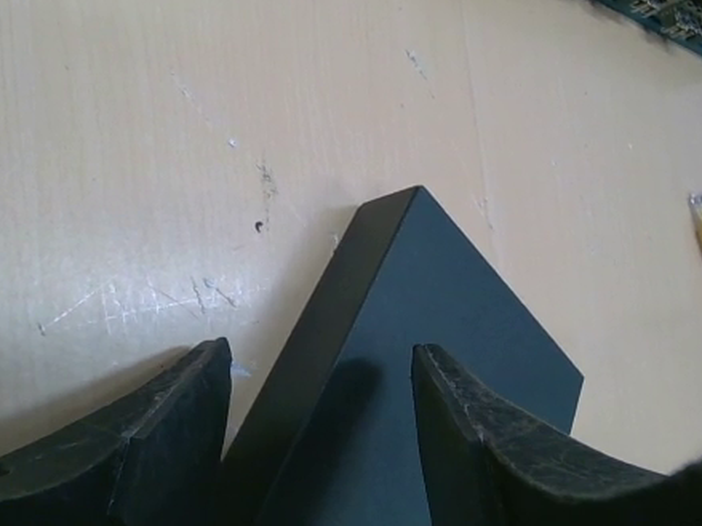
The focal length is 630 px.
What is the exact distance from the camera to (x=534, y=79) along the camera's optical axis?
277 mm

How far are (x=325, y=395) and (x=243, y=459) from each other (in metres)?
0.024

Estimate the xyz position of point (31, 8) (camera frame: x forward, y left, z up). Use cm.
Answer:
(13.5, 6.9, 5.5)

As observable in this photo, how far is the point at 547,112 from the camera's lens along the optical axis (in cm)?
28.0

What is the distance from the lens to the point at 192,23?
6.40 inches

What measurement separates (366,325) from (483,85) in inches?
5.37

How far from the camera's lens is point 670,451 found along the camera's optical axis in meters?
0.309

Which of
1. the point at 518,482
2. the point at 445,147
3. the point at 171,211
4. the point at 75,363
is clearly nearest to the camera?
the point at 518,482

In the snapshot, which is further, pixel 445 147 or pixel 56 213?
pixel 445 147

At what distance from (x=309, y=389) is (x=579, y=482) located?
0.085 metres

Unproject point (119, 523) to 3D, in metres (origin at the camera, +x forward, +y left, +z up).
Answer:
(0.076, 0.029, -0.033)

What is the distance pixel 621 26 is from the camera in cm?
35.0

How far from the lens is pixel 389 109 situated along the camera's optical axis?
0.208 meters

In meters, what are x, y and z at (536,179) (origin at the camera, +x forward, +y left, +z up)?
(0.264, -0.078, 0.035)

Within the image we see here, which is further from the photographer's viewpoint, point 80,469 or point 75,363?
point 75,363

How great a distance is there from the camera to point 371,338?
0.504 feet

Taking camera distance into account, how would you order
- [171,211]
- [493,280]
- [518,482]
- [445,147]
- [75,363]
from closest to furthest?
1. [518,482]
2. [75,363]
3. [171,211]
4. [493,280]
5. [445,147]

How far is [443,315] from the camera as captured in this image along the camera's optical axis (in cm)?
17.3

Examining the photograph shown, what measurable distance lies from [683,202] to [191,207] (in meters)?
0.324

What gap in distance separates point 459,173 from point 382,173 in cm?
4.0

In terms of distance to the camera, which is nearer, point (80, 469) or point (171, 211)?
point (80, 469)

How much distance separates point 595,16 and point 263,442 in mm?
293

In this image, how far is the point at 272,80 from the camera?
0.178 m
